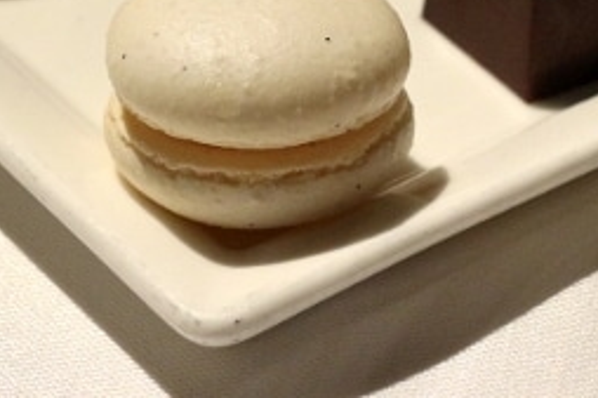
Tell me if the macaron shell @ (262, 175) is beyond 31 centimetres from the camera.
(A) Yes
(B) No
A
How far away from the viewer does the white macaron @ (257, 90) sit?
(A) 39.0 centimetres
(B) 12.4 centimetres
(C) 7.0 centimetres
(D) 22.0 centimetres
A
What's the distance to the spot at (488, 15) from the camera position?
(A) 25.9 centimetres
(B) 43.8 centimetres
B
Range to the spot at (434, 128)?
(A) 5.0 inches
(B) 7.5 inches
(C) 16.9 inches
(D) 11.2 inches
C
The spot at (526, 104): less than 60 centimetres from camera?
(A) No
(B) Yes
B
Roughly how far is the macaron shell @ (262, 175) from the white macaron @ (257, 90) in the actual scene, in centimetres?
1.2 centimetres.
